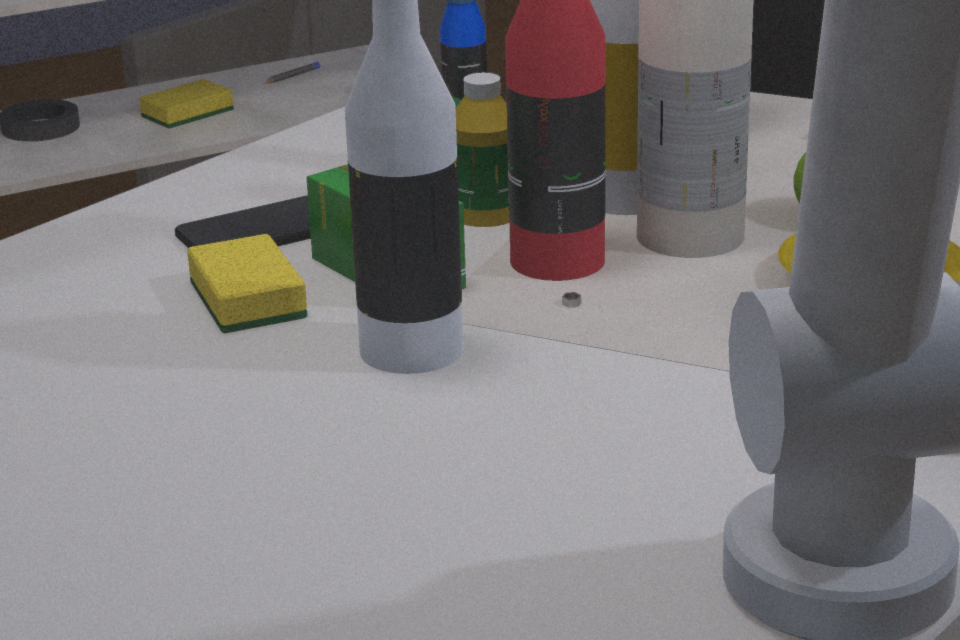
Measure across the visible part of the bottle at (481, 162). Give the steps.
Real size ≈ 12.7 cm
Endpoints: (480, 73), (483, 226)
Size in pixels = √((483 − 480)² + (226 − 73)²) = 153 px
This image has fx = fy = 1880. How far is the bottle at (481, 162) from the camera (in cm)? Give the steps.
Depth = focal length × real size / size in pixels = 1880 × 12.7 / 153 = 156.1 cm
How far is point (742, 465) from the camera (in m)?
1.205
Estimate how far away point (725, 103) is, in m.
1.447
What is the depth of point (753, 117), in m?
1.788
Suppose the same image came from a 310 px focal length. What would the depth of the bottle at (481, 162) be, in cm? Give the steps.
Depth = focal length × real size / size in pixels = 310 × 12.7 / 153 = 25.7 cm
